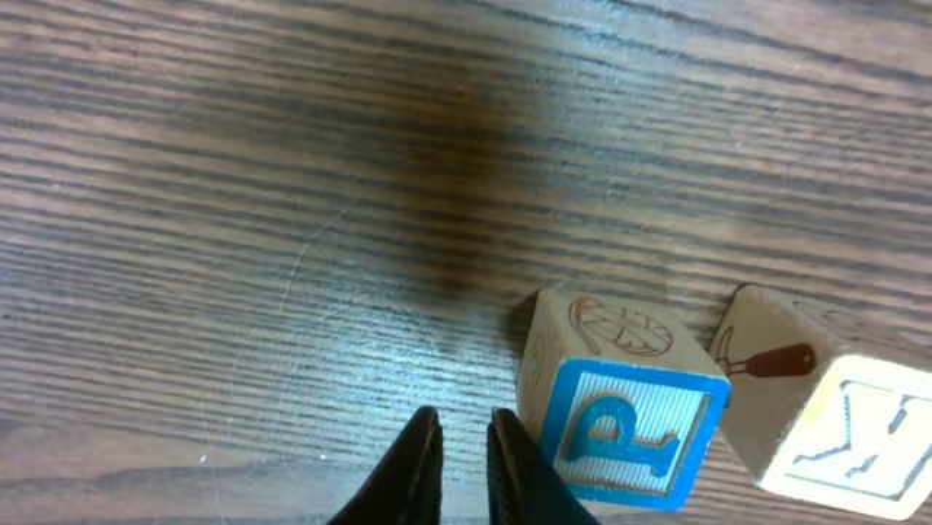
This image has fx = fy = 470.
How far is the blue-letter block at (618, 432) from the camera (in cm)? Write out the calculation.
Actual span ≈ 2.9 cm
Opposite edges: (545, 421), (706, 446)
Span in pixels = √((706 - 545)² + (446 - 421)²) = 163 px
Depth = focal length · actual span / span in pixels = 470 · 2.9 / 163 = 8.4 cm
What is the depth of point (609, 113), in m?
0.093
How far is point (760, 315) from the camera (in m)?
0.096
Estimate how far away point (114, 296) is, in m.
0.110
